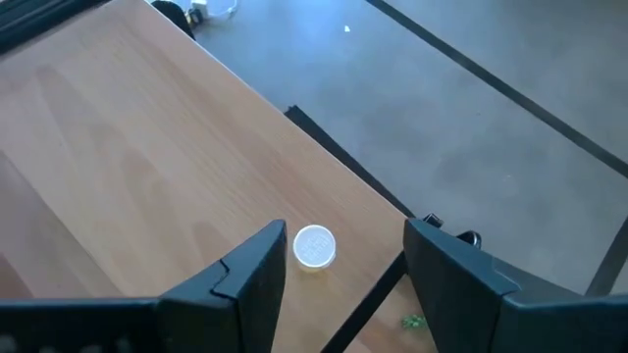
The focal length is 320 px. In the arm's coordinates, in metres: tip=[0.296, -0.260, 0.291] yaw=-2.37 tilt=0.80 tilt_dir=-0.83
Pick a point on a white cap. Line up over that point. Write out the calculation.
White cap: at (315, 241)
Going straight down, the gripper lands at: (326, 285)
Gap right in the image ≈ -0.009 m
Gap up in the image ≈ 0.019 m
Image right, in the arm's axes = (cos(yaw), sin(yaw)) = (cos(-2.37), sin(-2.37)) = (-0.717, -0.697)
Image up, in the arm's axes = (-sin(yaw), cos(yaw)) = (0.697, -0.717)
Move = gap right * image right + gap up * image up = -0.009 * (-0.717, -0.697) + 0.019 * (0.697, -0.717) = (0.020, -0.007) m
New position = tip + move = (0.296, -0.260) + (0.020, -0.007) = (0.316, -0.267) m
Distance to move = sqrt(0.020^2 + (-0.007)^2) = 0.021 m
Lined up already (within 0.02 m)? 0.021 >= 0.02, so no
